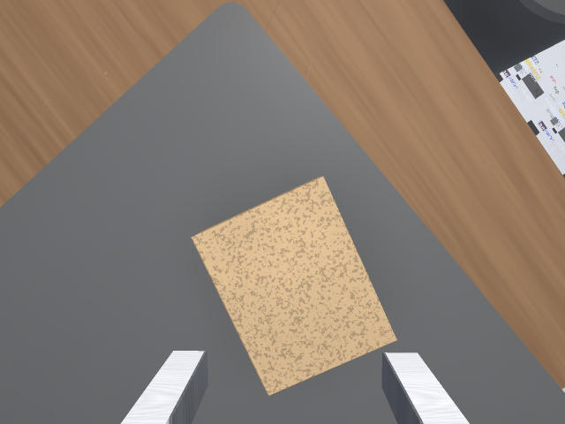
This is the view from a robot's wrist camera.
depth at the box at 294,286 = 190 millimeters
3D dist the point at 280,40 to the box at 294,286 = 148 millimeters
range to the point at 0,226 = 221 millimeters
